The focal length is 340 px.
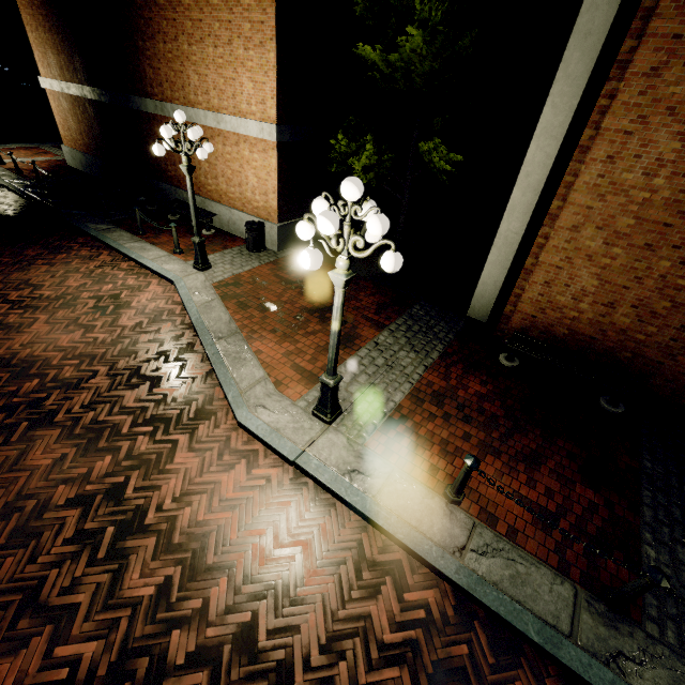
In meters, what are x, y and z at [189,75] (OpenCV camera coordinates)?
(-4.52, -7.91, 10.14)

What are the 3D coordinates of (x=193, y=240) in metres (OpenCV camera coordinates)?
(-3.95, -2.70, 9.06)

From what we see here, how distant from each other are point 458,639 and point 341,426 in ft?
9.66

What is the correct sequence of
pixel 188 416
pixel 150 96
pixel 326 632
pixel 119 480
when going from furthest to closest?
pixel 150 96
pixel 188 416
pixel 119 480
pixel 326 632

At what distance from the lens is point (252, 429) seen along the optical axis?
5.39 meters

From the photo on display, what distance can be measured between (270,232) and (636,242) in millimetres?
9084

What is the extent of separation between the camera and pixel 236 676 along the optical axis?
3268mm

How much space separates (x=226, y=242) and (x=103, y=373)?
642 centimetres

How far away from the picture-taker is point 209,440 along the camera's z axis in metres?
5.33

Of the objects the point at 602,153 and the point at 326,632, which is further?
the point at 602,153

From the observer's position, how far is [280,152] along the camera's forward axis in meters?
9.65

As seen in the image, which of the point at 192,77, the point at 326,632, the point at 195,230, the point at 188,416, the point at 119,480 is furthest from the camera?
the point at 192,77

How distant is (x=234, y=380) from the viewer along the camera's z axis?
6230mm

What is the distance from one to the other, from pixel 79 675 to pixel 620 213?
9.41 metres

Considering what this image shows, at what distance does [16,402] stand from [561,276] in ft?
32.8

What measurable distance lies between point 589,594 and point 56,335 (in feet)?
31.7

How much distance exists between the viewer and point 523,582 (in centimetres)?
405

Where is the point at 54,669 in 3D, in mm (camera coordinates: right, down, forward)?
(-2684, 3043, 3188)

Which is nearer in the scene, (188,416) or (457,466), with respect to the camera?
(457,466)

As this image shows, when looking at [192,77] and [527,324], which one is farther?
[192,77]

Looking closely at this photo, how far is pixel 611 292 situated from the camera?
650 cm

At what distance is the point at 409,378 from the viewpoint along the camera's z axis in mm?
6773

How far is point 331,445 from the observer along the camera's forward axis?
531cm
